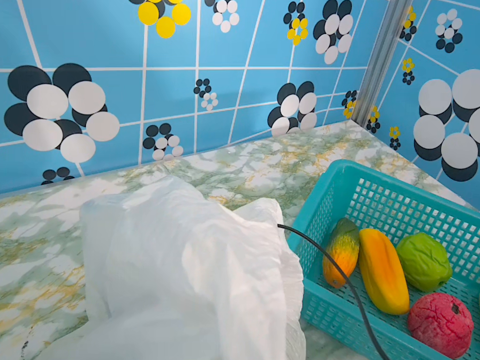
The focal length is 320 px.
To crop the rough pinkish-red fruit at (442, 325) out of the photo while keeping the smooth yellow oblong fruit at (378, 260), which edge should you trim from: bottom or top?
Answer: bottom
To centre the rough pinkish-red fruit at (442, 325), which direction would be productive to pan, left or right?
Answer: right
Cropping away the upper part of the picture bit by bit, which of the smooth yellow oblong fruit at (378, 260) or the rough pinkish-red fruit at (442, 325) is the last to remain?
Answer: the rough pinkish-red fruit
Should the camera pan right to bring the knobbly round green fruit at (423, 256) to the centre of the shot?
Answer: yes
